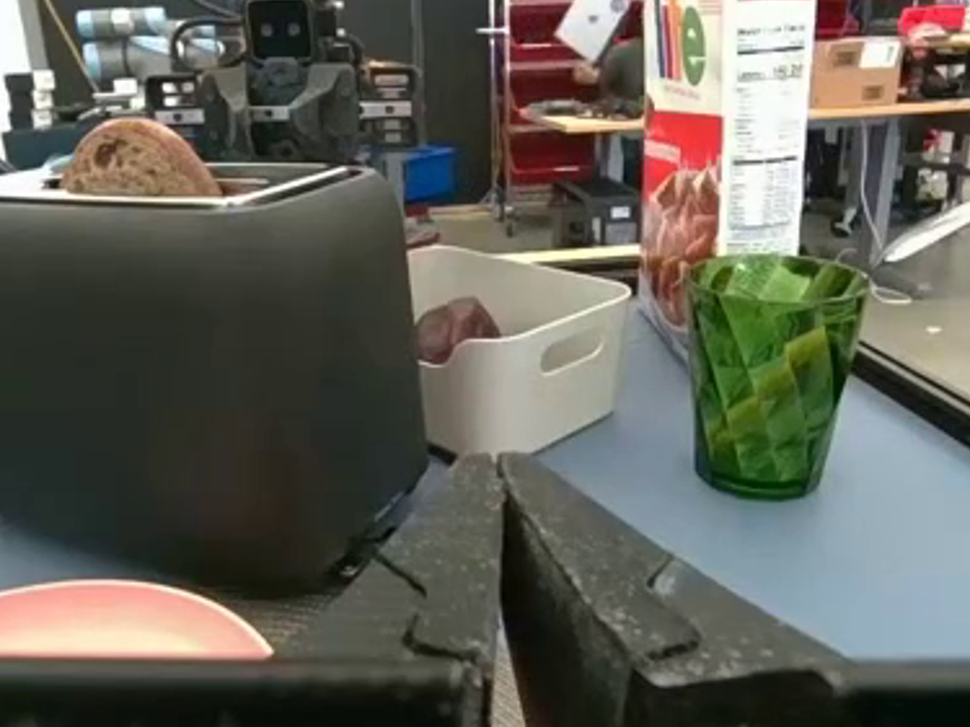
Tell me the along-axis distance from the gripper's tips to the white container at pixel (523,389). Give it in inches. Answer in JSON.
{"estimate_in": 13}
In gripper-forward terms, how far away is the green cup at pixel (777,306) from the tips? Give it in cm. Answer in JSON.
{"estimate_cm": 27}
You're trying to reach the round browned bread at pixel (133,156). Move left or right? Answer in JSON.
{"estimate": "left"}
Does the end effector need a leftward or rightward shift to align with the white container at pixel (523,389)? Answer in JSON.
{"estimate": "right"}
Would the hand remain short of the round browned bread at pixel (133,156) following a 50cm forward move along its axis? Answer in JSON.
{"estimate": false}
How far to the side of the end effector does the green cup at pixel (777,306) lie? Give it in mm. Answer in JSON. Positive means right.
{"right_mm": 161}
